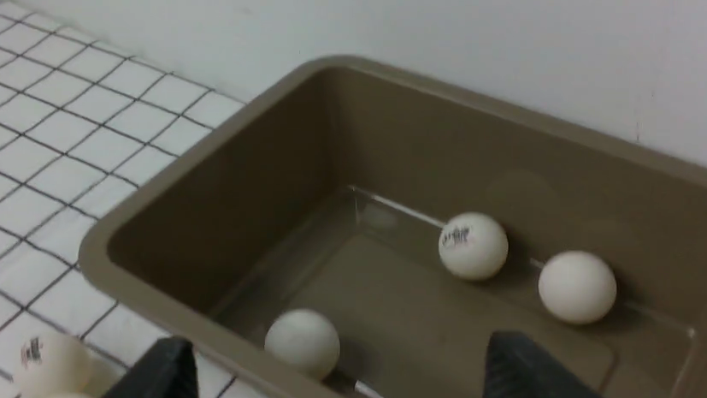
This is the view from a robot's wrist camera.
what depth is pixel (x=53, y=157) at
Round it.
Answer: The depth is 58 centimetres.
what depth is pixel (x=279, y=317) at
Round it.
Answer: The depth is 45 centimetres.
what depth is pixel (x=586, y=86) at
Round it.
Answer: The depth is 42 centimetres.
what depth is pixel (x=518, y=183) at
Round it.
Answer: The depth is 46 centimetres.
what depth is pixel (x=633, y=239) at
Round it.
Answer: The depth is 43 centimetres.
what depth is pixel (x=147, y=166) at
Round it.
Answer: The depth is 57 centimetres.
